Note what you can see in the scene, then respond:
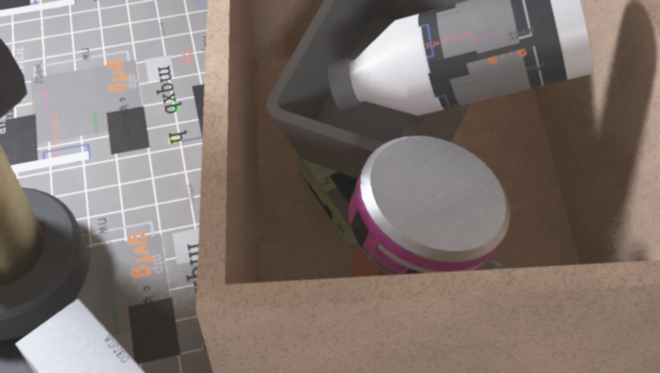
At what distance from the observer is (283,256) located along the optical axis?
0.659 metres

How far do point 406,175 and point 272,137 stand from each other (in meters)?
0.265

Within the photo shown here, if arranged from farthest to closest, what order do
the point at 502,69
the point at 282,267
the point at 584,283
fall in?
1. the point at 282,267
2. the point at 502,69
3. the point at 584,283

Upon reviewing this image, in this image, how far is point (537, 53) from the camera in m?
0.492

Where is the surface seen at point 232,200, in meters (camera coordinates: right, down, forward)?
(-0.050, 0.007, 0.455)

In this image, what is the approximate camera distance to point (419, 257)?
0.457 meters

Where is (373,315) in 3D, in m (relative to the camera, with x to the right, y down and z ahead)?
(0.020, 0.058, 0.400)

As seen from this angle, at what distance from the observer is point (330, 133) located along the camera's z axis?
568 millimetres

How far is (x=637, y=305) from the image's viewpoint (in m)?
0.406

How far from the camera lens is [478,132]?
72.8 cm

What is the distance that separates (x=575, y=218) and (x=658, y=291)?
263 millimetres

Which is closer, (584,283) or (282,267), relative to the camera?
(584,283)

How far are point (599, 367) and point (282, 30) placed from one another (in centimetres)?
41.3

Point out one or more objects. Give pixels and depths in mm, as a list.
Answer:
- bottle [466, 55]: 499 mm

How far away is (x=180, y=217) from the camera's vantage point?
685mm

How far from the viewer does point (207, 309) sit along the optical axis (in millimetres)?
387

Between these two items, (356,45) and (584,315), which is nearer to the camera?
(584,315)

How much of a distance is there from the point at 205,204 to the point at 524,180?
349 millimetres
